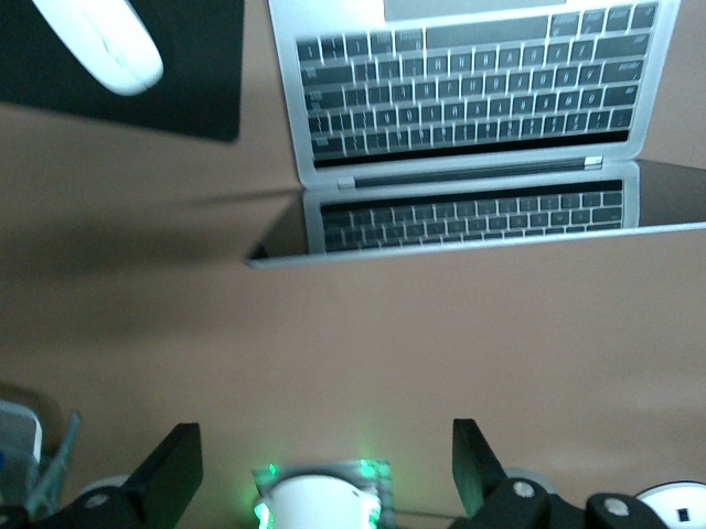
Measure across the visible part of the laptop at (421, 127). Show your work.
Physical size ≈ 30.4 cm
Edges: (290, 127), (646, 127)
Apparent size = 646 - 290 = 356 px
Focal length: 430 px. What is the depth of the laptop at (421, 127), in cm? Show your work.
Depth = focal length * physical size / apparent size = 430 * 30.4 / 356 = 36.7 cm
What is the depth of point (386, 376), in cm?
51.8
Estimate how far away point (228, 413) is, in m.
0.551
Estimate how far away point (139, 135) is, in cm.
36.8
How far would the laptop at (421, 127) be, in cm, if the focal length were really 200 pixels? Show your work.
Depth = focal length * physical size / apparent size = 200 * 30.4 / 356 = 17.1 cm
